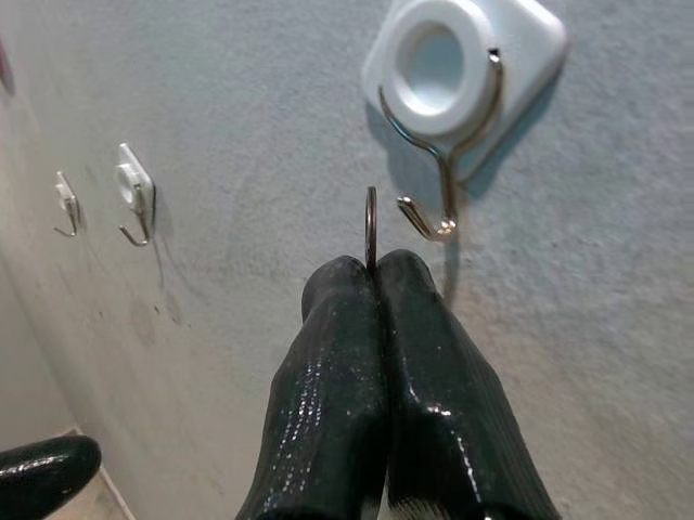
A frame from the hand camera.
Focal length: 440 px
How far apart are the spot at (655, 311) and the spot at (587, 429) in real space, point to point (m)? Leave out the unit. 0.039
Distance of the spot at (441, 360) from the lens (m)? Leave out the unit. 0.063
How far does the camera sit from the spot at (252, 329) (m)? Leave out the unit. 0.234
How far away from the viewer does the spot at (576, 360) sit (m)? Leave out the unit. 0.108
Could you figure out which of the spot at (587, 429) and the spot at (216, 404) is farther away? spot at (216, 404)
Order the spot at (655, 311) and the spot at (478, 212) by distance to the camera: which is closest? spot at (655, 311)
